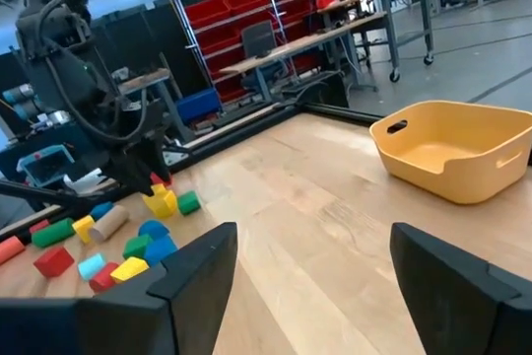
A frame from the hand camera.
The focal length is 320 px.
Distance from the claw tips to the yellow bin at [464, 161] is estimated at 22.7 centimetres.
